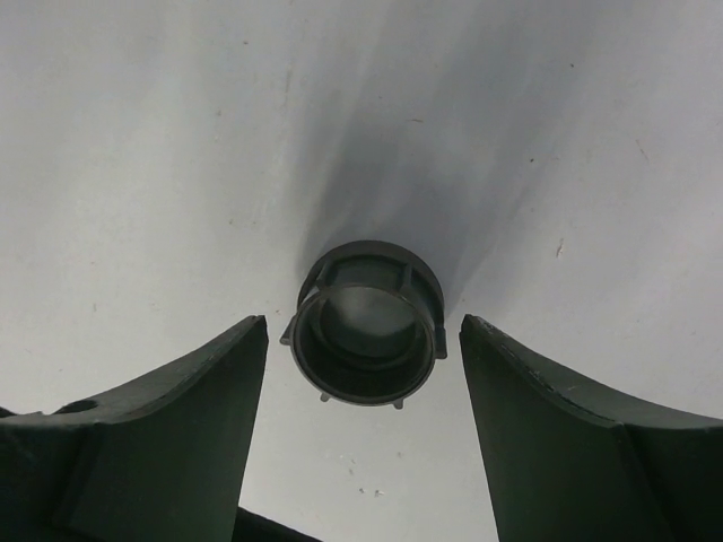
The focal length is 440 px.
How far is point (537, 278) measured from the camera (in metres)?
0.172

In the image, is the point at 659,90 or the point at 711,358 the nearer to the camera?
the point at 659,90

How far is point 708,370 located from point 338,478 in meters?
0.181

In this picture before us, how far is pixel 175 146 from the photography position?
0.165 metres

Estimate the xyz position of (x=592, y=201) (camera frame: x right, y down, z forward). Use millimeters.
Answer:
(83, -23, 158)

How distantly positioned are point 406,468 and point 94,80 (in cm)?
21.9

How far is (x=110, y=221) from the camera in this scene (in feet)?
0.598

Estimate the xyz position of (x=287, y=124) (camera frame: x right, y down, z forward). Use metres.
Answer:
(-0.027, -0.050, 0.157)

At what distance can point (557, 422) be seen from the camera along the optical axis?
0.243ft

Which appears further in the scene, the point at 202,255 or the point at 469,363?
the point at 202,255

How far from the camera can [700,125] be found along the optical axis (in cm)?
14.4

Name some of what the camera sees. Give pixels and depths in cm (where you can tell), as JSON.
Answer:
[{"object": "ring nut", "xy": [364, 337]}, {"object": "table", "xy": [168, 136], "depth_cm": 16.4}]

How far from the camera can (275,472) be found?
23.9cm

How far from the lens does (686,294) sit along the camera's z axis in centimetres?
16.8

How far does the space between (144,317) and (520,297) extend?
16.7cm

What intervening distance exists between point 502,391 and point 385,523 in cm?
18.4

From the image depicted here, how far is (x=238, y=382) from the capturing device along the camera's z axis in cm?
11.7
